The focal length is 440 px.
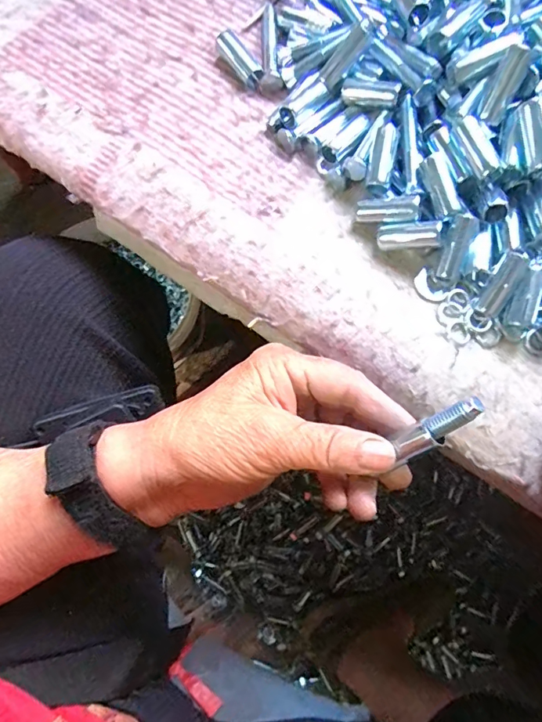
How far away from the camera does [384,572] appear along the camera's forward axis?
627mm

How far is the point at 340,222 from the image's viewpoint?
0.833ft

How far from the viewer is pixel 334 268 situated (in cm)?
24.4

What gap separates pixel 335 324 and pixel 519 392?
4.08 inches

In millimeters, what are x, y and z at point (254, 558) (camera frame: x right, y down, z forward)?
(-23, 269, 604)

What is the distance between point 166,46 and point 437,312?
0.228 metres

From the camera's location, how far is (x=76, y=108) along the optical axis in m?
0.255

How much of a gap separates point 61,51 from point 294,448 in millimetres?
271

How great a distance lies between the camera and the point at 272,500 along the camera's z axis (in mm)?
605

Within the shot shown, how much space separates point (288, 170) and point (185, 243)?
7.6cm

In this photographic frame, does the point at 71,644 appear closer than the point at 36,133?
No

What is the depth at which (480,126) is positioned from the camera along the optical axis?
23.0cm

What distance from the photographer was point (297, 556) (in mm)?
591

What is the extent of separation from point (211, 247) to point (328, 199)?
7.5cm

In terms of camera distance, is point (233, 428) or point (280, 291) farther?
point (280, 291)

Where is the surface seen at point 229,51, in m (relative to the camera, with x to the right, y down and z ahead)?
(-0.024, -0.181, 0.259)

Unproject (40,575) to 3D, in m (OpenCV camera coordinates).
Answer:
(-0.119, 0.111, 0.229)

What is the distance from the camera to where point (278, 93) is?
0.268 m

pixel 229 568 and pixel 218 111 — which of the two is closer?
pixel 218 111

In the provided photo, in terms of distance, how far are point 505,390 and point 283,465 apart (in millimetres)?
129

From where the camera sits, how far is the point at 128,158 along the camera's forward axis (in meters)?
0.247

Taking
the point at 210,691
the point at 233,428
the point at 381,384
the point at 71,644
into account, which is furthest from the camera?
the point at 210,691

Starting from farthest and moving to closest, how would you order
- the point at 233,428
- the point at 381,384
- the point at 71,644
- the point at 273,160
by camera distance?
the point at 71,644, the point at 273,160, the point at 381,384, the point at 233,428
